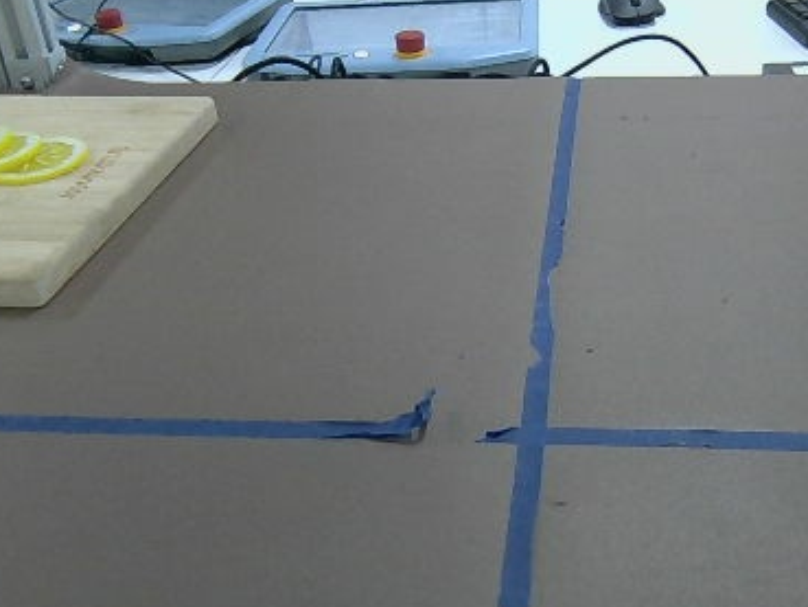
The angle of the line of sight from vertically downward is 59 deg.
